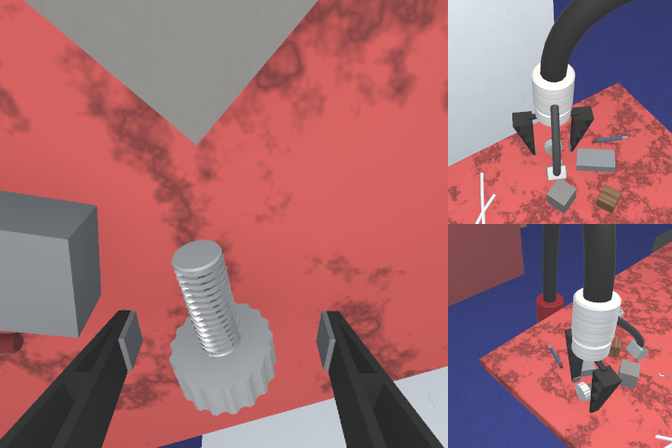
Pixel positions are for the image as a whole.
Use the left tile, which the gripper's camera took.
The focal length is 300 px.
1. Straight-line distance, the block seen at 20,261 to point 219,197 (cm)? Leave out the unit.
6.2
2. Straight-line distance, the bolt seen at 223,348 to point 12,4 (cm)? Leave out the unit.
11.3
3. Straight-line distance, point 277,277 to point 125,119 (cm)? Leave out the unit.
7.9
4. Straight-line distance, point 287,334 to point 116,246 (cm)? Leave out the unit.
8.5
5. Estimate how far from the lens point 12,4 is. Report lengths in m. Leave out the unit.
0.077
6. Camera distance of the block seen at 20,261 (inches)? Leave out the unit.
3.6
